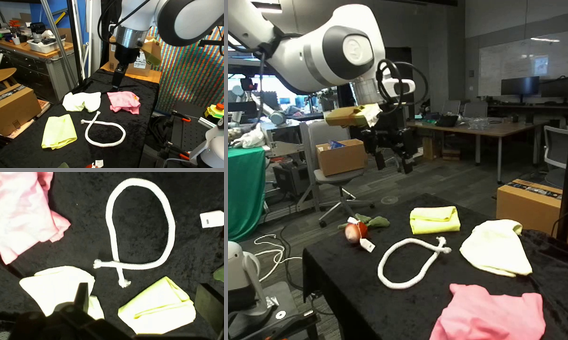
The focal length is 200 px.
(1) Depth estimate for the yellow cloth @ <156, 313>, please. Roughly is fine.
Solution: 53 cm
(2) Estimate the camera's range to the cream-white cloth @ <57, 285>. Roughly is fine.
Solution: 53 cm
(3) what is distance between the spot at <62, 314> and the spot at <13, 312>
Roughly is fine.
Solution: 56 cm
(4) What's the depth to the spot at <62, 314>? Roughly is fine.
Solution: 11 cm
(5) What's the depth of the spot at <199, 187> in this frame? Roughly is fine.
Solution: 42 cm
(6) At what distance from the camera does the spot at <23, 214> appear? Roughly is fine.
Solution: 41 cm
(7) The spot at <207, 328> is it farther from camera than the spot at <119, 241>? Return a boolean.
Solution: true
